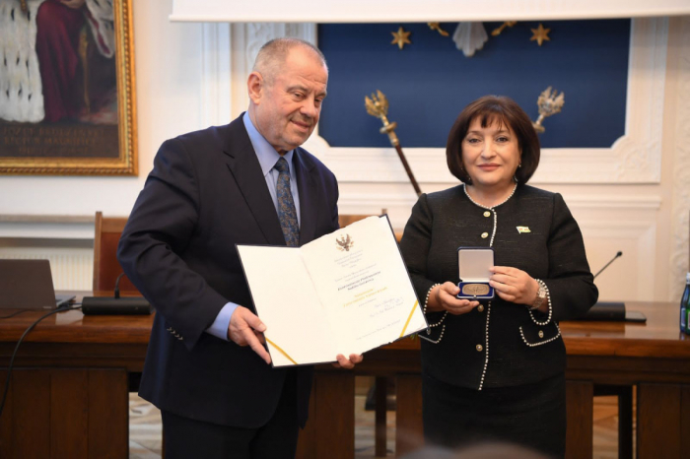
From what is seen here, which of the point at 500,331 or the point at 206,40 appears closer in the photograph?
the point at 500,331

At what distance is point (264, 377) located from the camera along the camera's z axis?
62.8 inches

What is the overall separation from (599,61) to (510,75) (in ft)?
1.95

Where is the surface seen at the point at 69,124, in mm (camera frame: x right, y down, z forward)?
(-1993, -759, 4617)

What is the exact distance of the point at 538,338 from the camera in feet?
5.59

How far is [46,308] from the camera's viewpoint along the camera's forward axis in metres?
2.54

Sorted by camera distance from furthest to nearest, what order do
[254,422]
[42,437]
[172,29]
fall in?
1. [172,29]
2. [42,437]
3. [254,422]

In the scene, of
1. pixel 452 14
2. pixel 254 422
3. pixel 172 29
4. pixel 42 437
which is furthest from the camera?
pixel 172 29

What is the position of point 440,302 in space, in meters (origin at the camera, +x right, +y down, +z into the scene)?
(0.25, 0.19, 1.66)

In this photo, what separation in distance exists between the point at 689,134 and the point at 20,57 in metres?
4.64

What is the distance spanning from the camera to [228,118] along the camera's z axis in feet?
14.6

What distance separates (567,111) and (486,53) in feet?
2.21

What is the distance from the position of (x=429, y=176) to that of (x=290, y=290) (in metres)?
2.97

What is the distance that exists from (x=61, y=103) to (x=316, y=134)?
187cm

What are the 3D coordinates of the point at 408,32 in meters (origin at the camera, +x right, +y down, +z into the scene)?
(0.43, -1.34, 4.36)

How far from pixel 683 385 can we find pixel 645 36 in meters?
2.88

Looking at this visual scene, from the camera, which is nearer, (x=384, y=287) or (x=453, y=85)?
(x=384, y=287)

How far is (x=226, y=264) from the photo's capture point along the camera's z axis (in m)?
1.58

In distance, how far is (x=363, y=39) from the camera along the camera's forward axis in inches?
173

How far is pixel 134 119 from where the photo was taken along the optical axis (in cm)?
455

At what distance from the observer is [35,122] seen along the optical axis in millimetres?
4633

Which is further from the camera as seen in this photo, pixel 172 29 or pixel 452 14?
pixel 172 29

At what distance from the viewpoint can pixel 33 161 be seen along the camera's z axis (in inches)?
183
